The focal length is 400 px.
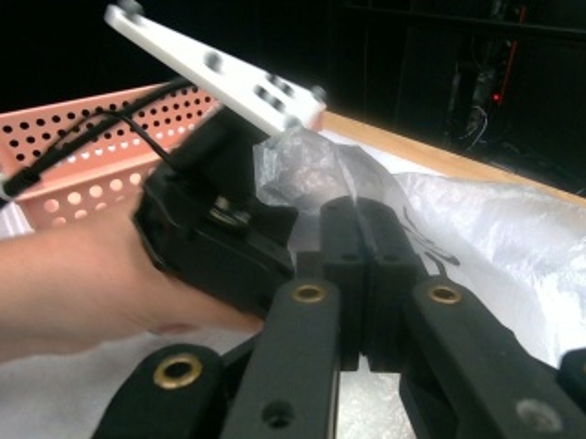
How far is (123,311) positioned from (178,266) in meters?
0.04

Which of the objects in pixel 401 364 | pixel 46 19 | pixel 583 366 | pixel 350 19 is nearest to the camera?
pixel 583 366

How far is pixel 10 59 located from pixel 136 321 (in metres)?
0.76

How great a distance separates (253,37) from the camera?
109.3 centimetres

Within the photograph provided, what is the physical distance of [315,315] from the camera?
0.218 feet

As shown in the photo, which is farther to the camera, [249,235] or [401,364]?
[249,235]

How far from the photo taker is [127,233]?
0.582ft

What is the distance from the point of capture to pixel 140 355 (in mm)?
264

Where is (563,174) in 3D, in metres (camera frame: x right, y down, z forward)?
(1.119, -0.186, 1.565)

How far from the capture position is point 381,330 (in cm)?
8.1

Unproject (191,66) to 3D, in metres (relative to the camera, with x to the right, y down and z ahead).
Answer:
(-0.038, -0.057, 0.151)

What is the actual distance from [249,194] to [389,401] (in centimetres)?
13.9

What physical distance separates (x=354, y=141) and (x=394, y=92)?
118.9 centimetres

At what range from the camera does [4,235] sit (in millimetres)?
390

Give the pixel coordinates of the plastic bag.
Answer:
(519,247)

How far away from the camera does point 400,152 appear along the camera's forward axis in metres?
0.53

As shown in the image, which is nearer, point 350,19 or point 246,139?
point 246,139

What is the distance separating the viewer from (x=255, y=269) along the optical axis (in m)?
0.16
